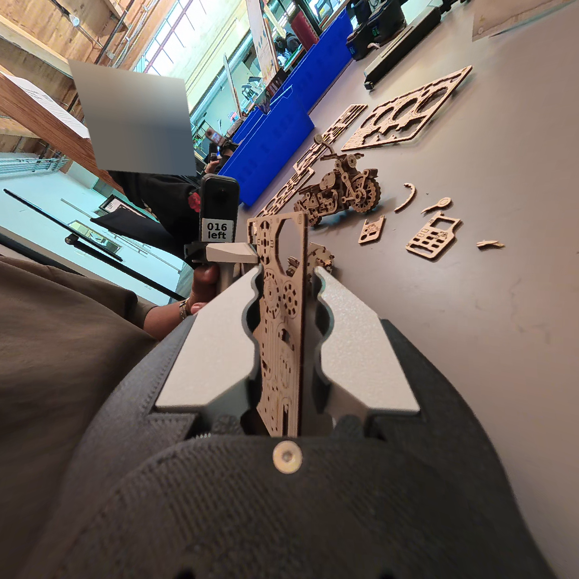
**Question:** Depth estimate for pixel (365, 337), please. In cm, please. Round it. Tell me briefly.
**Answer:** 8 centimeters.

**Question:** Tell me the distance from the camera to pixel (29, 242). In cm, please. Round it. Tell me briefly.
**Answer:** 291 centimeters from the camera.

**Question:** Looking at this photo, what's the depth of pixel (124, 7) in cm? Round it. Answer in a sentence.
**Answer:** Pixel (124, 7) sits about 401 centimeters away.

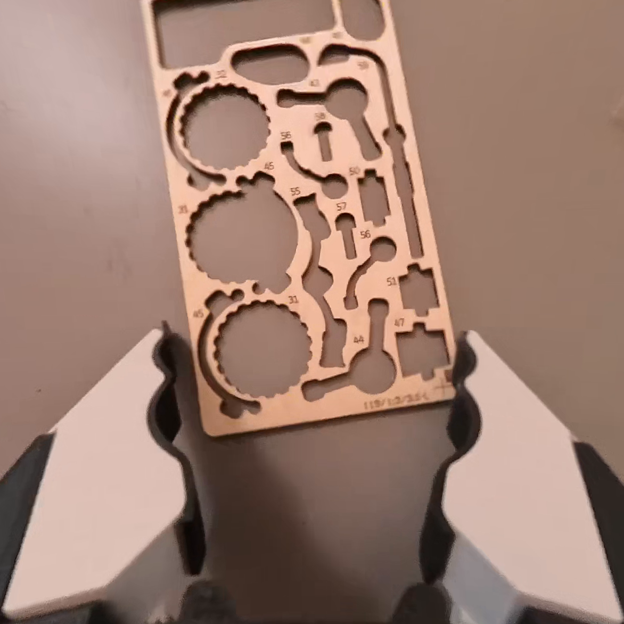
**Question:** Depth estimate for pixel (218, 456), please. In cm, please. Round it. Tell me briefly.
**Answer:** 14 centimeters.

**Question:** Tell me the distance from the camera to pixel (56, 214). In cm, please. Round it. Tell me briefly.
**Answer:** 16 centimeters from the camera.

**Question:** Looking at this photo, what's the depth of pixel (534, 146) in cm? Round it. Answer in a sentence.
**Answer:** Pixel (534, 146) sits about 17 centimeters away.

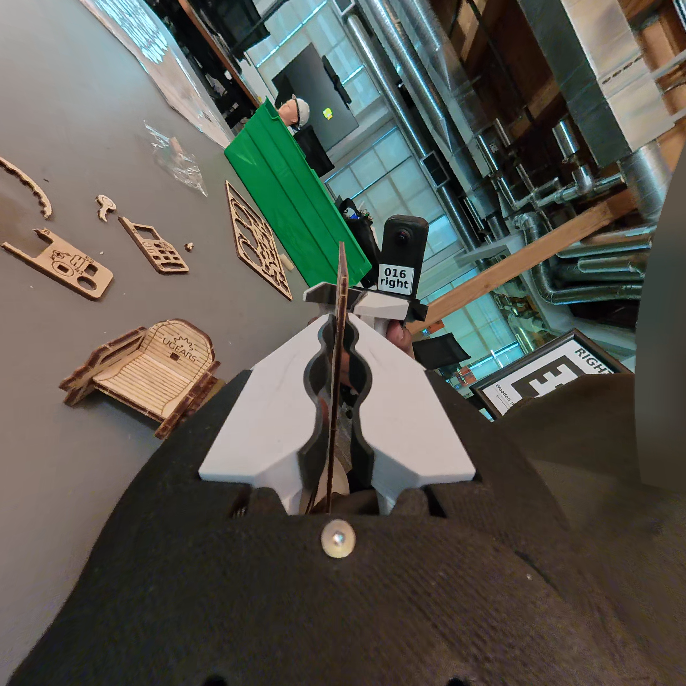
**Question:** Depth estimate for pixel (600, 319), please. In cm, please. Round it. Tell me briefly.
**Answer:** 348 centimeters.

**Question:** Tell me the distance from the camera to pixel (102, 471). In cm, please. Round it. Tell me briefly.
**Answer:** 10 centimeters from the camera.

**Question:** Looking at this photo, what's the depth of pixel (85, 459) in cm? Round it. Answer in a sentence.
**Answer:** Pixel (85, 459) sits about 10 centimeters away.

